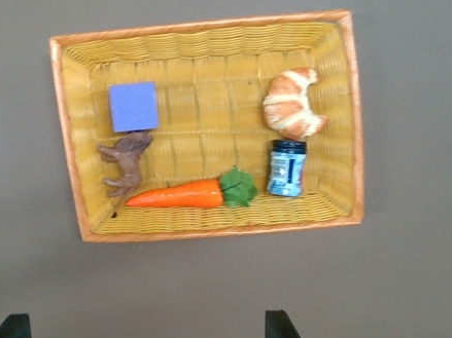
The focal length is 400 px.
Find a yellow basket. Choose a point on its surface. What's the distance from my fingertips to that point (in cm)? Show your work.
Where the fingertips would meet: pixel (149, 317), depth: about 16.4 cm
Yellow basket: pixel (211, 69), depth: about 57.7 cm
Ahead = object depth - fingertip depth = 57.7 - 16.4 = 41.3 cm
Right of the fingertips: about 6.2 cm
Down from the fingertips: about -21.0 cm
Straight-line distance = sqrt(ahead^2 + right^2 + down^2) = sqrt(41.3^2 + 6.2^2 + (-21.0)^2) = 46.7 cm
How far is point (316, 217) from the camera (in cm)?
56.0
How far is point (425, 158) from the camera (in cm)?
59.0
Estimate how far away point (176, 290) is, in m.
0.630
